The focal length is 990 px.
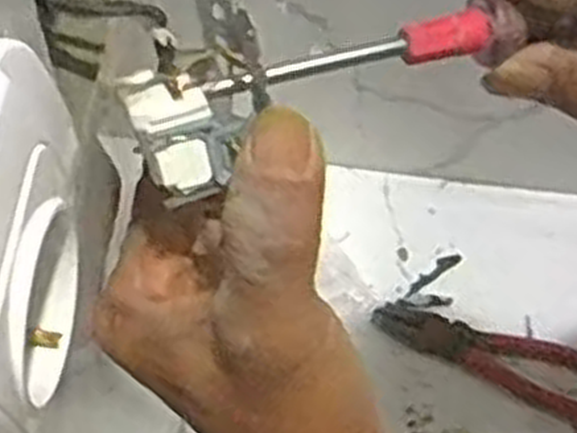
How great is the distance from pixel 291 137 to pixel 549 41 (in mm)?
86

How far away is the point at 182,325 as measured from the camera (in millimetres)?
280

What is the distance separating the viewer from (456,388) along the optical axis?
0.691 m

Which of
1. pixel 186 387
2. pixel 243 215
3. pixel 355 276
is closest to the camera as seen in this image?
pixel 243 215

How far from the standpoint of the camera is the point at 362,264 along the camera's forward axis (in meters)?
0.727

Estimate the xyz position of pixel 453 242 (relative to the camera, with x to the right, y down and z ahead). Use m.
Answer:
(0.123, 0.020, 0.746)

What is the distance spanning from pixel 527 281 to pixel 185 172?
512 mm

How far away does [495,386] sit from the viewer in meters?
0.694

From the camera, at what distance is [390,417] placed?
678 millimetres

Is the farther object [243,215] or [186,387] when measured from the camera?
[186,387]

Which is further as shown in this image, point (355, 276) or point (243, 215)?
point (355, 276)

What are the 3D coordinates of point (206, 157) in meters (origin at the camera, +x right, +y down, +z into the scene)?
(-0.021, -0.015, 0.260)

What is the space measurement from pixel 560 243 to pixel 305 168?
53.8 centimetres

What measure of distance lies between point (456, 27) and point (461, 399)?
1.485ft

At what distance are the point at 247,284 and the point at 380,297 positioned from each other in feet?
1.560

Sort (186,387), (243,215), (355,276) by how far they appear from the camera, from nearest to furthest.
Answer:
(243,215), (186,387), (355,276)

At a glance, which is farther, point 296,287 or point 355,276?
point 355,276

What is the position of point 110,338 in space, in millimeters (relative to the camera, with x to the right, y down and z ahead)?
(-54, 37, 297)

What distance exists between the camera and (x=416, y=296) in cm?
71.7

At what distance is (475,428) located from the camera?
679 mm

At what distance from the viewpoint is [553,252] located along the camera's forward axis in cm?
74.1

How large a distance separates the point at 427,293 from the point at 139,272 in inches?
17.77

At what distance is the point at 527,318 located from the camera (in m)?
0.713
